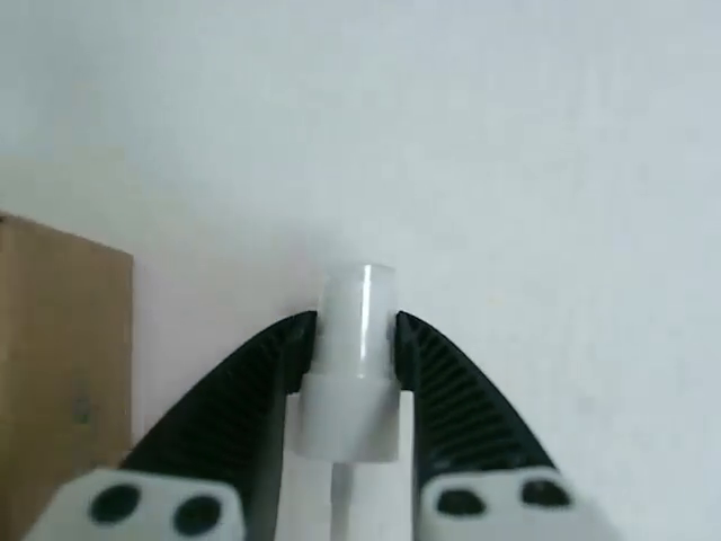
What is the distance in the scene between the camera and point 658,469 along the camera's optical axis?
0.158m

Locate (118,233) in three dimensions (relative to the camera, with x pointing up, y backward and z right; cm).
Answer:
(1.2, -16.1, -8.0)

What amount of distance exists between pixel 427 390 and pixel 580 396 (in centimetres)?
8.0

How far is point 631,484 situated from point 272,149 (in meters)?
0.155

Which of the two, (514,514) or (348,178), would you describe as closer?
(514,514)

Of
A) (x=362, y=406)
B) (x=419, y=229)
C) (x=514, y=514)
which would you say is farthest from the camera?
(x=419, y=229)

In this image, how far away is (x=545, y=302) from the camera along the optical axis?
0.164 metres

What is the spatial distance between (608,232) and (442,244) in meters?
0.056

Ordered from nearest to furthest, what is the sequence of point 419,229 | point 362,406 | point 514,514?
point 514,514 < point 362,406 < point 419,229

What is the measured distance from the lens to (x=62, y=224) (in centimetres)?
16.0

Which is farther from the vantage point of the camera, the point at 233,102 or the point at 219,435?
the point at 233,102

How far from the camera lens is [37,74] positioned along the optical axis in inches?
6.70

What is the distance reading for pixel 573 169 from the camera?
17.3 centimetres

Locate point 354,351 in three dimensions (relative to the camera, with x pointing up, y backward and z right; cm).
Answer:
(-2.0, -12.5, -0.4)

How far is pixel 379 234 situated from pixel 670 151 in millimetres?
106

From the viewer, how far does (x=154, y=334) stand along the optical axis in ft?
0.516

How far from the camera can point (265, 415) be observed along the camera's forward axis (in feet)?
0.320

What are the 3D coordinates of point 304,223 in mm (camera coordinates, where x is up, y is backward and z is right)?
(15, -166, -22)

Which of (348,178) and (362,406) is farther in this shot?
(348,178)

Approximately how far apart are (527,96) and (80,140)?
0.497 ft

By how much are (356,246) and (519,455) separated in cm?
9.2

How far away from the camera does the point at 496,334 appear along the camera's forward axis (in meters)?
0.162

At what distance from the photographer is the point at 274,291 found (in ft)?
0.529
